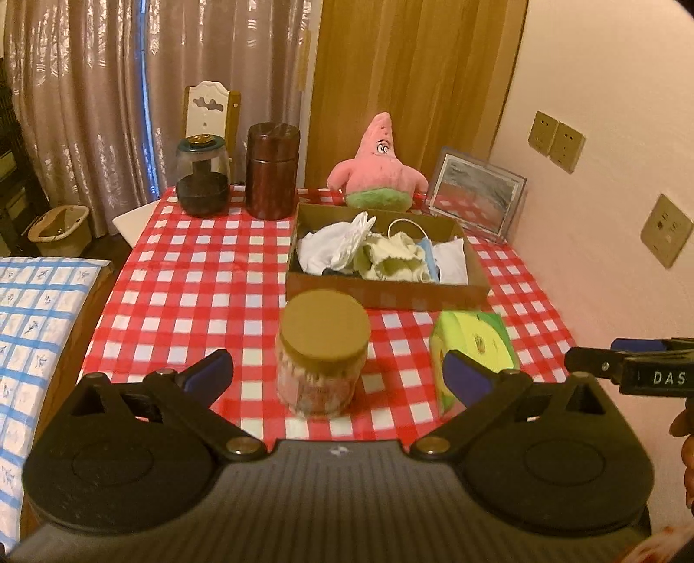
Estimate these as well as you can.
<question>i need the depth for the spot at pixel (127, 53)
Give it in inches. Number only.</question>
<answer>37.5</answer>
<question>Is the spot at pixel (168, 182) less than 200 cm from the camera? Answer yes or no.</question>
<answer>Yes.</answer>
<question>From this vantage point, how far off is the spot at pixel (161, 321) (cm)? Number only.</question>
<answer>41.1</answer>
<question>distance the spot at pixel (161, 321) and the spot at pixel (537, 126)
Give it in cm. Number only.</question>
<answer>79.6</answer>
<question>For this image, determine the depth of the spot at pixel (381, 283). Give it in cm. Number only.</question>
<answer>45.1</answer>
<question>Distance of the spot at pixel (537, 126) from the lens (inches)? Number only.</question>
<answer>21.6</answer>
